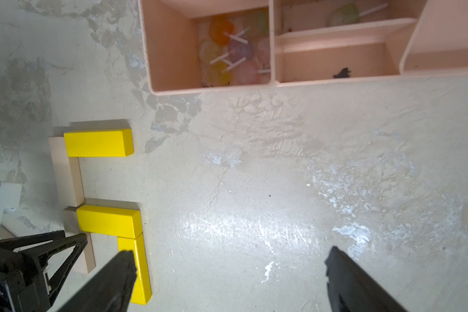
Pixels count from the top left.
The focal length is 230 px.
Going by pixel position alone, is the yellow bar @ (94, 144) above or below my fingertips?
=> The yellow bar @ (94, 144) appears above the fingertips in the picture.
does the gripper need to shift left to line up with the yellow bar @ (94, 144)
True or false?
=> true
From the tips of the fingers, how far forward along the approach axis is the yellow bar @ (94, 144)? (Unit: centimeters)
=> Roughly 18.7 centimeters ahead of the tips.
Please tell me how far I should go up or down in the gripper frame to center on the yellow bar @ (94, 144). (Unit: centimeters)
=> Move 4.3 centimeters down.
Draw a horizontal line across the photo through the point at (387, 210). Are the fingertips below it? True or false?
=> True.
